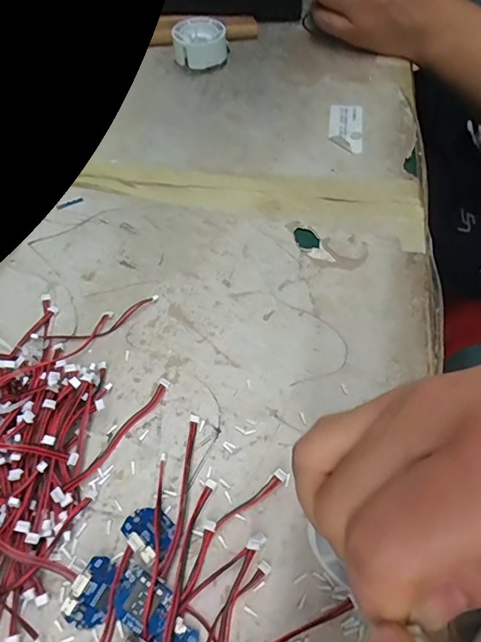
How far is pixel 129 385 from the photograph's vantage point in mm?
269

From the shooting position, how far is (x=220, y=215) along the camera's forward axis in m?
0.344

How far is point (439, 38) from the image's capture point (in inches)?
16.53

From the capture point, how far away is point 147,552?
209mm

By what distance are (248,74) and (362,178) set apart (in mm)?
198

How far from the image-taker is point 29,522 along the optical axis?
0.215 metres

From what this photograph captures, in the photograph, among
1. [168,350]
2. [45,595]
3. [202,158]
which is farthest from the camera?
[202,158]

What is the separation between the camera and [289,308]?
11.55 inches

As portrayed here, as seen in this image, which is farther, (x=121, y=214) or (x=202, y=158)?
(x=202, y=158)

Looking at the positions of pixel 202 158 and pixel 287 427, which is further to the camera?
pixel 202 158

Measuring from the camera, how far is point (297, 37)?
19.43 inches

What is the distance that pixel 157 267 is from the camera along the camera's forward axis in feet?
1.050

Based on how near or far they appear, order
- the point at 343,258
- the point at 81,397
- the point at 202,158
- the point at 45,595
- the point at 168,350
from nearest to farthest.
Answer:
the point at 45,595
the point at 81,397
the point at 168,350
the point at 343,258
the point at 202,158

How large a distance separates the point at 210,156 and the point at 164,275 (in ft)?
0.443

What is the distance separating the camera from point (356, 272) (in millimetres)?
310

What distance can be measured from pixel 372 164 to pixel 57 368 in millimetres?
295

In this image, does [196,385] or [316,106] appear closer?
[196,385]

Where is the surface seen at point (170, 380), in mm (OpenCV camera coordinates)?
(-43, 37, 269)

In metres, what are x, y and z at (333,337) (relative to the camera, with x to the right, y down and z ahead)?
(0.060, 0.011, 0.279)

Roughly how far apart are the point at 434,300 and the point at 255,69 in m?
0.330

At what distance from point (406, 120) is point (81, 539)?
0.414 meters

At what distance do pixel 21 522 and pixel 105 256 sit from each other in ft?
0.607

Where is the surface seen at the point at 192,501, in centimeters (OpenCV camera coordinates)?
(-2.5, 9.5, 23.0)
